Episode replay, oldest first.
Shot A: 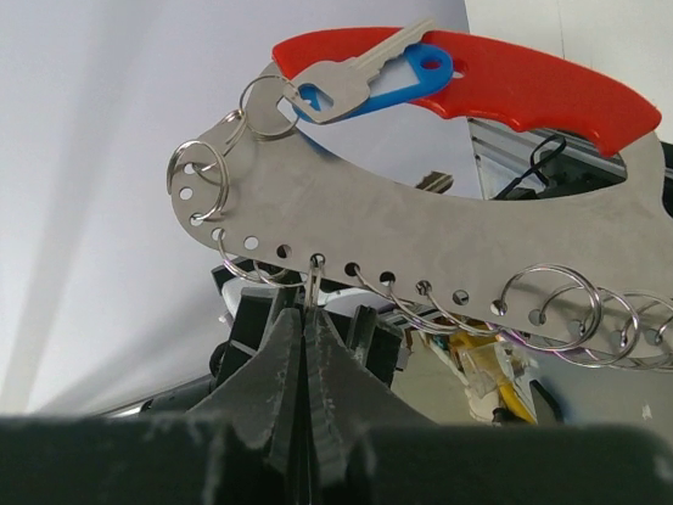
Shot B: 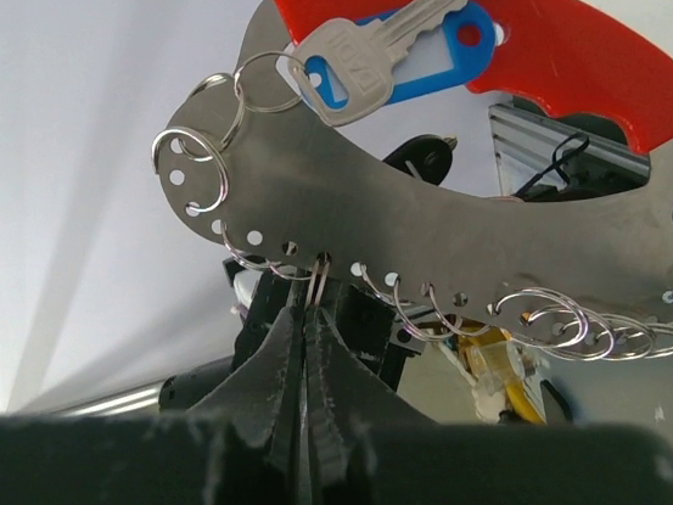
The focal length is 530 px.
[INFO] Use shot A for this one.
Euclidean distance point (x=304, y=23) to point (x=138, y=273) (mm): 423
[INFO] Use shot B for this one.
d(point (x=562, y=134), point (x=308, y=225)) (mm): 531
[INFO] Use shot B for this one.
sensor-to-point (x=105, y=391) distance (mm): 859
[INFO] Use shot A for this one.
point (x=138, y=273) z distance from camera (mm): 764
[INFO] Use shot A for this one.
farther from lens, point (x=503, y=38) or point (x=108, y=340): point (x=108, y=340)
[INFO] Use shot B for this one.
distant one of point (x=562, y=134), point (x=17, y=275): point (x=17, y=275)
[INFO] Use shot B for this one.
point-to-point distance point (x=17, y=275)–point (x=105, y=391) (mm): 240
